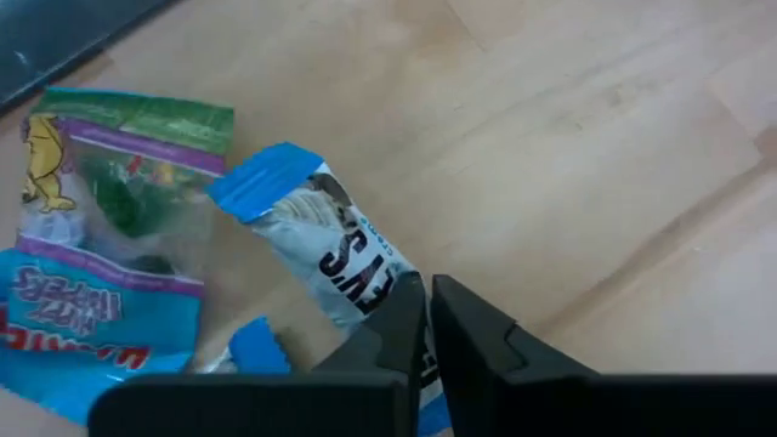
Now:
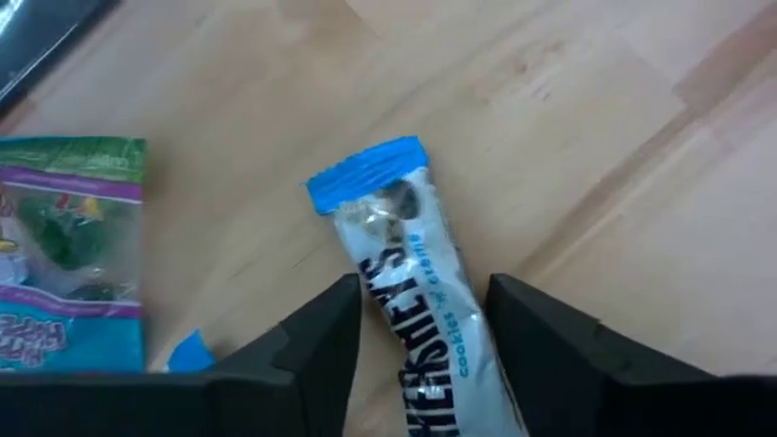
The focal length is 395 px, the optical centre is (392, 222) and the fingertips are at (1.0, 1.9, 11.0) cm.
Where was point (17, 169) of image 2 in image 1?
[86, 123]
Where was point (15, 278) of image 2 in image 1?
[70, 239]
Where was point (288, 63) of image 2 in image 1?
[387, 63]
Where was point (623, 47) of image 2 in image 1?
[711, 95]
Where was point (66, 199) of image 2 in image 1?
[139, 162]
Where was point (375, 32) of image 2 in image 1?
[481, 44]
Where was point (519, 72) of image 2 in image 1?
[612, 105]
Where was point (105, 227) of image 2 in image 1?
[177, 197]
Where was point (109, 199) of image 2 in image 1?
[185, 168]
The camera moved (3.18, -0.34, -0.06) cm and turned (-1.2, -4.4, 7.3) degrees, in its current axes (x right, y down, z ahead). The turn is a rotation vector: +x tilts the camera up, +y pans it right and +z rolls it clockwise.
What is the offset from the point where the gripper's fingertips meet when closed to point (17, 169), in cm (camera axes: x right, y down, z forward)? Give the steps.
Same point in image 1: (86, 123)
Lens distortion: small
With the camera's turn undone = (86, 123) rotated by (1.2, 4.4, -7.3) degrees = (121, 156)
Disparity in x = 121 − 17 = 104 px
Pixels from centre = 121 − 392 = -271 px
Depth = (focal length × move right − pixels from centre × move ahead) / disparity = (395 × 3.18 − (-271) × (-0.06)) / 104 = (1256.1 − 16.26) / 104 = 1239.84 / 104 = 11.9 cm
Right of the camera = (x − centre x) × depth / focal length = (17 − 392) × 11.9 / 395 = -11.3 cm
Down from the camera = (y − centre y) × depth / focal length = (169 − 222) × 11.9 / 395 = -1.6 cm
From the fingertips = (right, down, depth) − fingertips = (-11.3, -1.6, 11.9) − (1.0, 1.9, 11.0) = (-12.3, -3.5, 0.9) cm
Between the fingers? no
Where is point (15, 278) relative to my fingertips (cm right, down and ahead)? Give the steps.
Same point in image 1: (70, 239)
Lens distortion: small
With the camera's turn undone = (70, 239) rotated by (1.2, 4.4, -7.3) degrees = (122, 267)
Disparity in x = 122 − 15 = 107 px
Pixels from centre = 122 − 392 = -270 px
Depth = (focal length × move right − pixels from centre × move ahead) / disparity = (395 × 3.18 − (-270) × (-0.06)) / 107 = (1256.1 − 16.2) / 107 = 1239.9 / 107 = 11.6 cm
Right of the camera = (x − centre x) × depth / focal length = (15 − 392) × 11.6 / 395 = -11.1 cm
Down from the camera = (y − centre y) × depth / focal length = (278 − 222) × 11.6 / 395 = 1.6 cm
From the fingertips = (right, down, depth) − fingertips = (-11.1, 1.6, 11.6) − (1.0, 1.9, 11.0) = (-12.1, -0.3, 0.6) cm
Between the fingers? no
